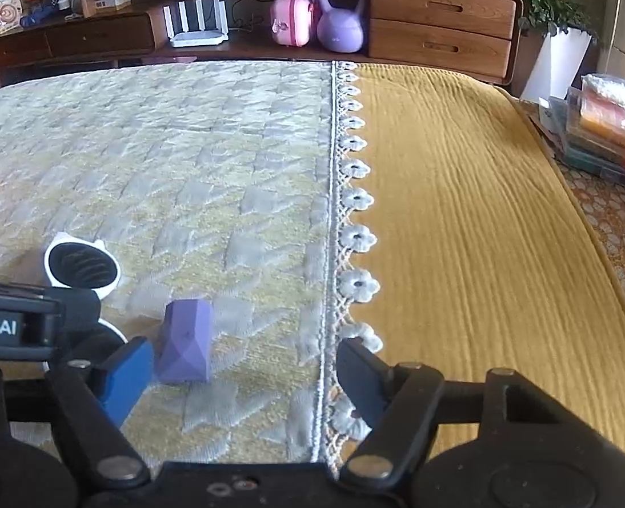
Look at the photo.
Does the gap between the lens and the surface at (243, 98) exceed 0.2 m? Write 1 for yes and 0 for no.
1

Estimate the distance from the camera to the surface at (75, 38). (Unit: m) Leave out the unit.
1.44

Calculate the distance from the surface at (73, 162) to the surface at (524, 402). (Unit: m) Leave out the unit.
0.33

What's the distance to the surface at (353, 127) from the camera position, in m? Leave out the unit.
0.33

Distance from the surface at (225, 286) to the surface at (75, 38), in m? Leave out the unit.
1.82

When you look at this picture and think about how far things are from the camera, which would you say is nearer, the surface at (524, 402) or the surface at (225, 286)?
surface at (524, 402)

